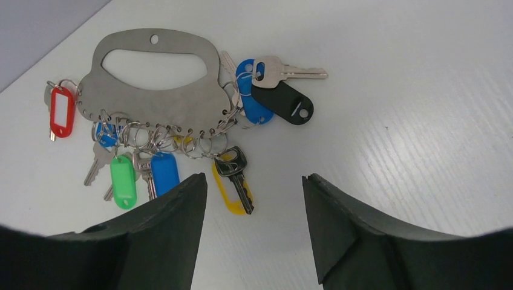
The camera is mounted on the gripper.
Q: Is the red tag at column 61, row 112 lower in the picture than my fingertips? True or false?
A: False.
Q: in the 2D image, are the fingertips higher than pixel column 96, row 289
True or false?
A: True.
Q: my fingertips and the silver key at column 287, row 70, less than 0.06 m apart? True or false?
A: false
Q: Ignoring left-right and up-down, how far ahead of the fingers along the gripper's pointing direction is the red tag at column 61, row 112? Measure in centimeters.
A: Around 9.8 cm to go.
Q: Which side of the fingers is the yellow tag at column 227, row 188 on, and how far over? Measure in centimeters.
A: It comes to 2.3 cm to the left.
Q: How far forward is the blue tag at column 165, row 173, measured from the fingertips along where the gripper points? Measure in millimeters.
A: Looks like 41 mm.
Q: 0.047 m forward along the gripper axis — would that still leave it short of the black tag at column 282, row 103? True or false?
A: true
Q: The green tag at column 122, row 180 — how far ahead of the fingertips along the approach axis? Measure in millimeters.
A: Still 43 mm.
